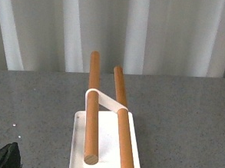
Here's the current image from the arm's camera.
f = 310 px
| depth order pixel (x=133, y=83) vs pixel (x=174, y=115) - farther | Pixel (x=133, y=83). |
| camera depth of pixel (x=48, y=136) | 53.1 centimeters. |
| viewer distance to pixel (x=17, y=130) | 54.3 centimeters. |
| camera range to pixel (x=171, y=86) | 71.2 centimeters. |
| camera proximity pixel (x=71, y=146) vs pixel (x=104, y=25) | Pixel (x=71, y=146). |
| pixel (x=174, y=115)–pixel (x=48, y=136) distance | 24.4 centimeters. |
